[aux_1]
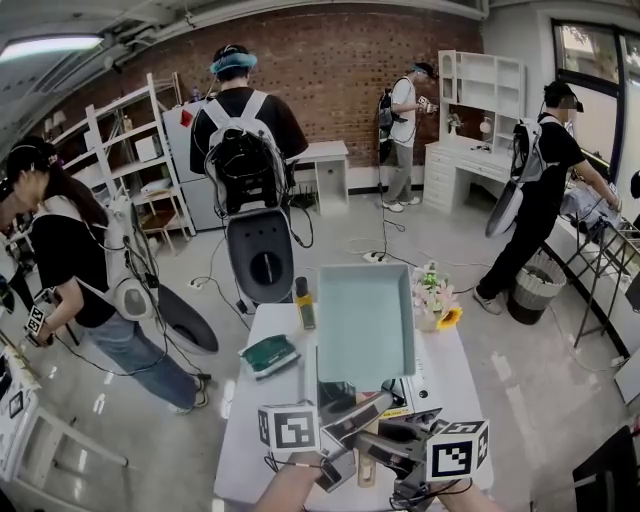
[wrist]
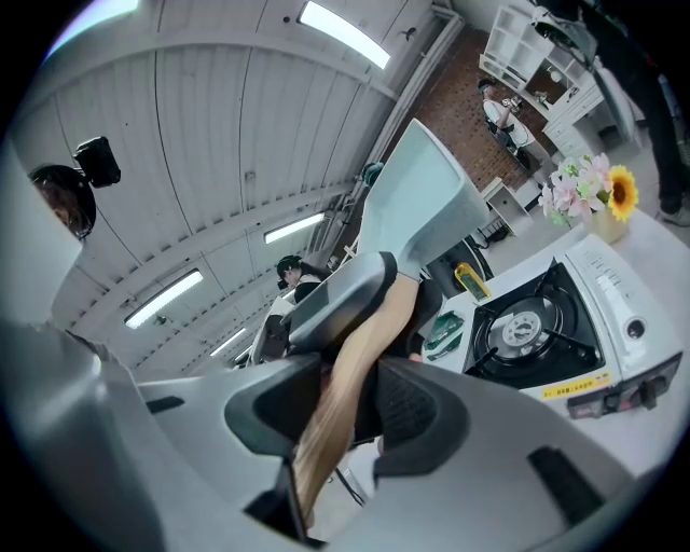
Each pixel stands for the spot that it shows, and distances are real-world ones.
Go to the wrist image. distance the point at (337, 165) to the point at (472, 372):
11.2 ft
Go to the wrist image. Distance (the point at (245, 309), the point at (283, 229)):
10.4 ft
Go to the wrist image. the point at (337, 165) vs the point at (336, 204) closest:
the point at (337, 165)
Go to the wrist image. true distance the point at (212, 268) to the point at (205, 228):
2.9 ft
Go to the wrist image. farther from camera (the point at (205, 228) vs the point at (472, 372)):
the point at (205, 228)
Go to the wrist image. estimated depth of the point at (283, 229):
7.8 ft
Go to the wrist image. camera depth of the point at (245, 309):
13.7 ft
